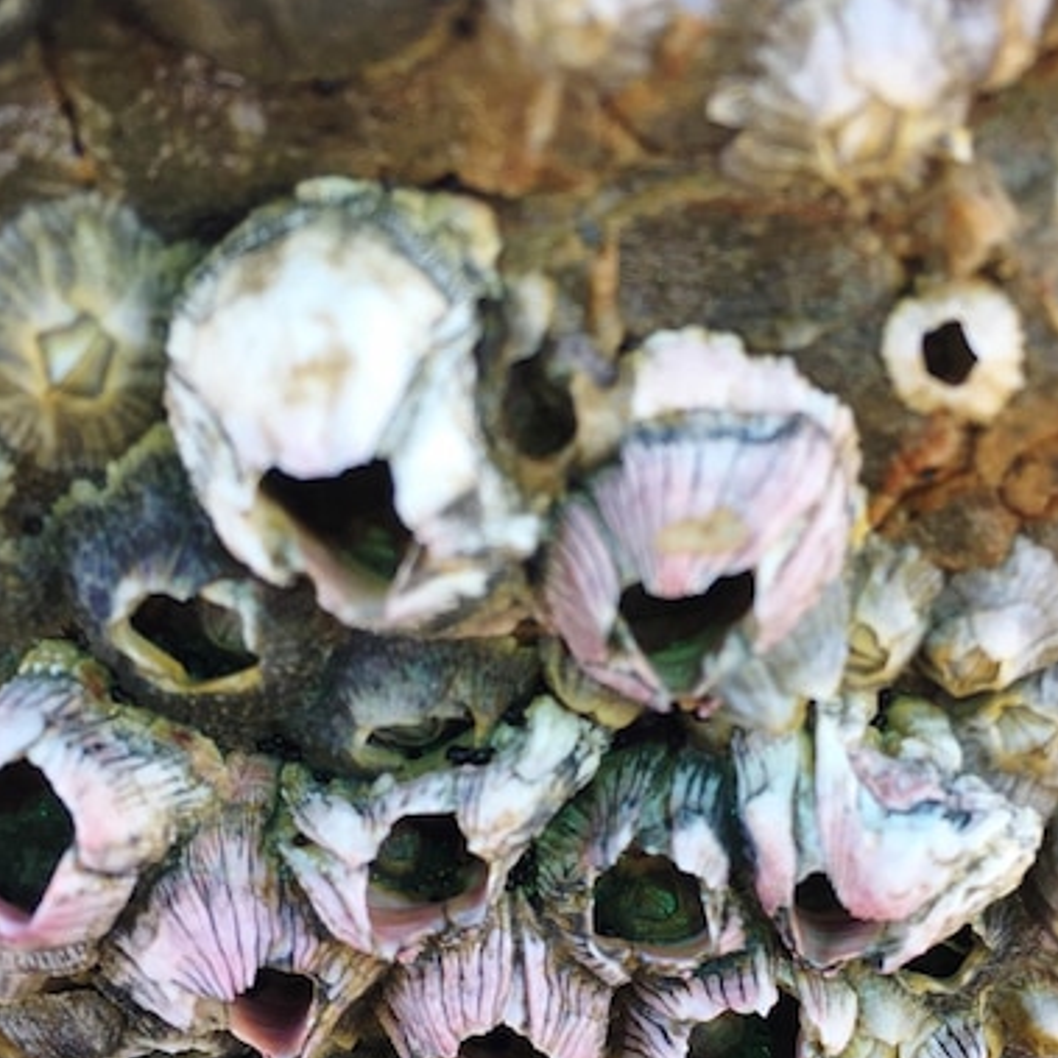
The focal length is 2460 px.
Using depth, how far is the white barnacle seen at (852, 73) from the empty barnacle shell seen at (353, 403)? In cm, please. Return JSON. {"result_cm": 3.9}
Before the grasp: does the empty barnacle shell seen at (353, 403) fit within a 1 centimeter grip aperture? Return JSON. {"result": false}
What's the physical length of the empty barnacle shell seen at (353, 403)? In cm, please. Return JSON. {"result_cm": 3.1}
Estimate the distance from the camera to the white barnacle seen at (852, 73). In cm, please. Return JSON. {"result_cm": 16.2}
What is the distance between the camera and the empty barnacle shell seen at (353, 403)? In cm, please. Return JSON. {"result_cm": 16.4}
